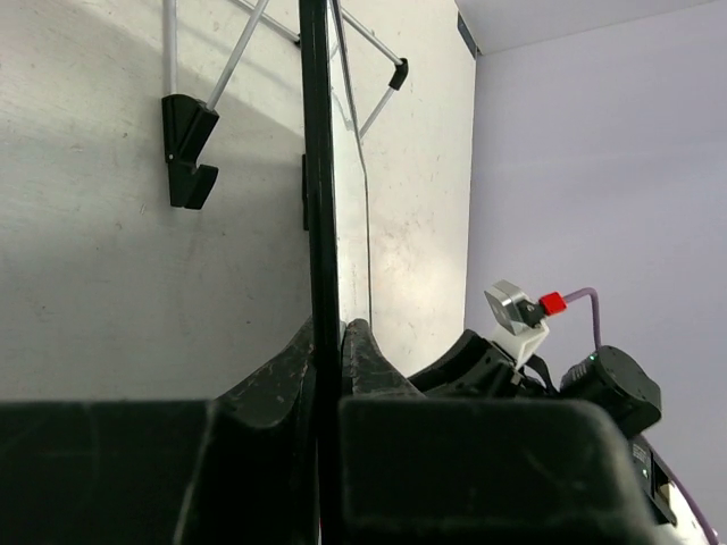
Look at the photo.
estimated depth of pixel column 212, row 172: 27.7cm
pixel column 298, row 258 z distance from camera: 41.0cm
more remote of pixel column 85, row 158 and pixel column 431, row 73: pixel column 431, row 73
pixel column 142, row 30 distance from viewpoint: 27.6cm
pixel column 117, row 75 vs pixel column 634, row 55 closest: pixel column 117, row 75
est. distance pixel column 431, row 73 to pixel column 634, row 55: 39.1cm
